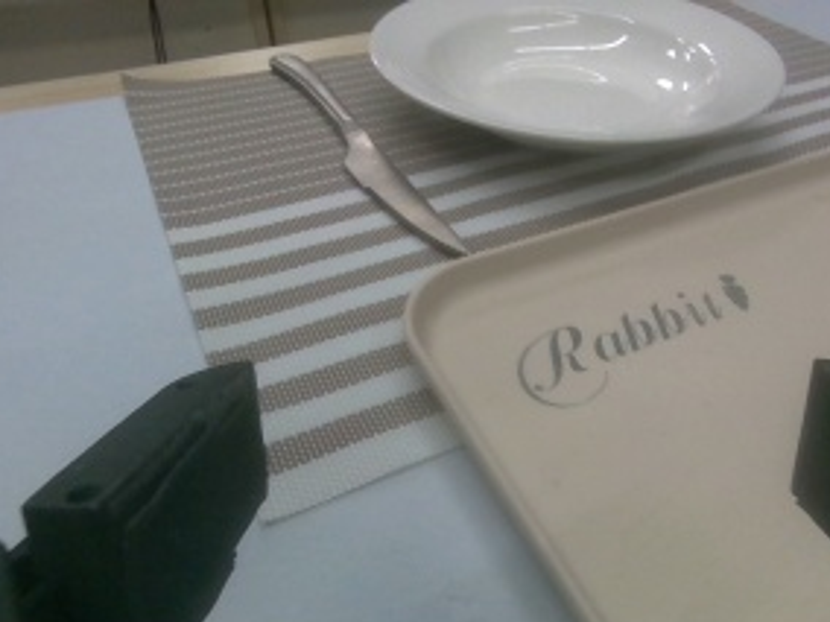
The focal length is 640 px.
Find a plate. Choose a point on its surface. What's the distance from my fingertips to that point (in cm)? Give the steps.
Where the fingertips would meet: at (522, 392), depth ~ 11.4 cm
Plate: at (583, 74), depth ~ 36.6 cm
Ahead = object depth - fingertip depth = 36.6 - 11.4 = 25.2 cm
Right of the fingertips ~ 5.7 cm
Down from the fingertips ~ -16.7 cm
Straight-line distance = sqrt(ahead**2 + right**2 + down**2) = sqrt(25.2**2 + 5.7**2 + (-16.7)**2) = 30.8 cm
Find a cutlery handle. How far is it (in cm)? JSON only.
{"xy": [287, 65], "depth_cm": 37.5}
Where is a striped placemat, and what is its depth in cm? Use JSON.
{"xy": [302, 267], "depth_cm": 24.7}
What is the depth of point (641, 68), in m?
0.364
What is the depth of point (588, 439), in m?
0.191
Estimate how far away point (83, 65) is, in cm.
115.4
